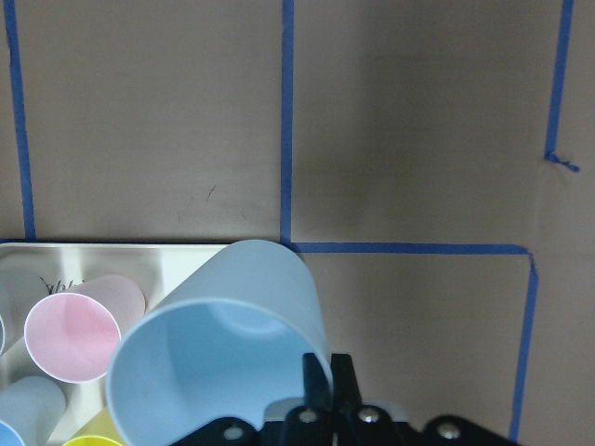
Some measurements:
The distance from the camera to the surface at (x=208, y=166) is 39.4 centimeters.
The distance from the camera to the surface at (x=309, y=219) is 40.4 centimeters.
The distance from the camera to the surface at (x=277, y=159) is 39.4 centimeters.
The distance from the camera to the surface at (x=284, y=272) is 17.9 centimeters.
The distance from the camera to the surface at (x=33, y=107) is 38.3 centimeters.
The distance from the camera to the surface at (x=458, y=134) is 39.0 centimeters.
